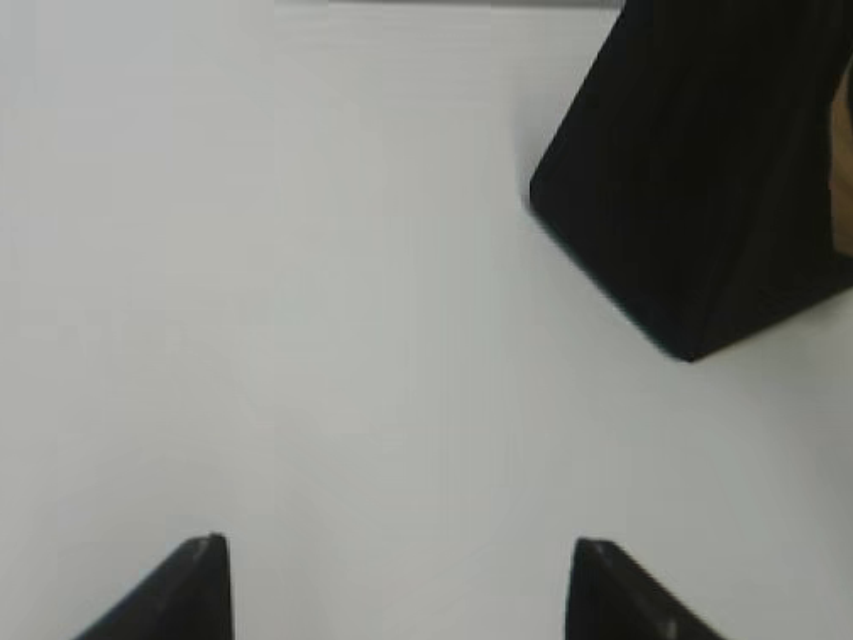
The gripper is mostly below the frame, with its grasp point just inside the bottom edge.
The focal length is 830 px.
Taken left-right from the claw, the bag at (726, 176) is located 0.162 m right.
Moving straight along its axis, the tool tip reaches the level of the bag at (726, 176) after 0.316 m.
